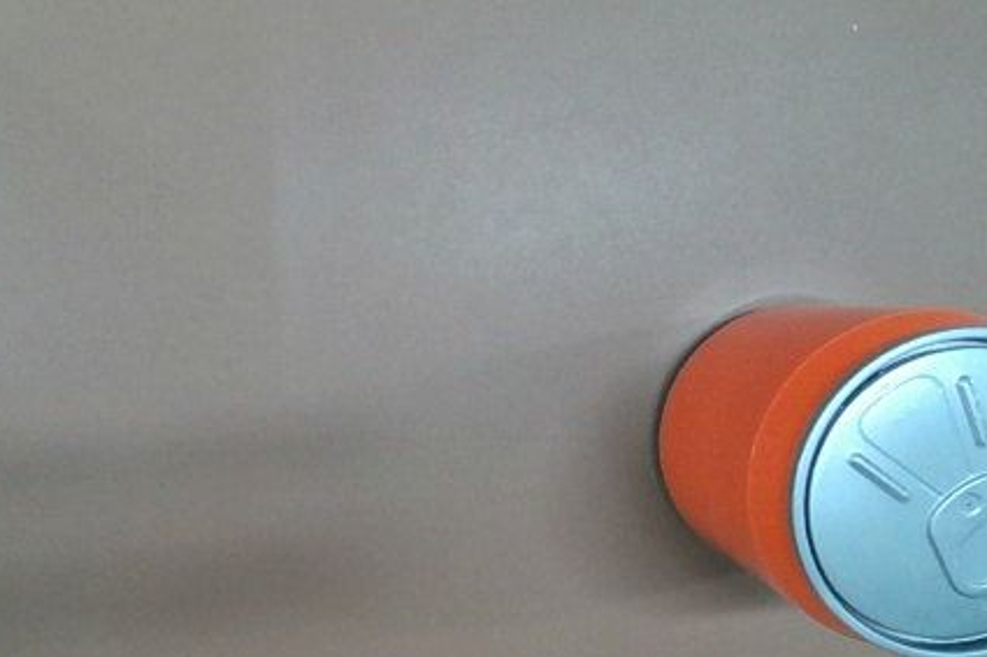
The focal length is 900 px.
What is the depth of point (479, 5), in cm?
59.7
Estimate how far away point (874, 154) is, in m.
0.605
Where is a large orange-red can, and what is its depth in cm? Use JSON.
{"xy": [906, 467], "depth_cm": 43.1}
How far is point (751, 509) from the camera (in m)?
0.474
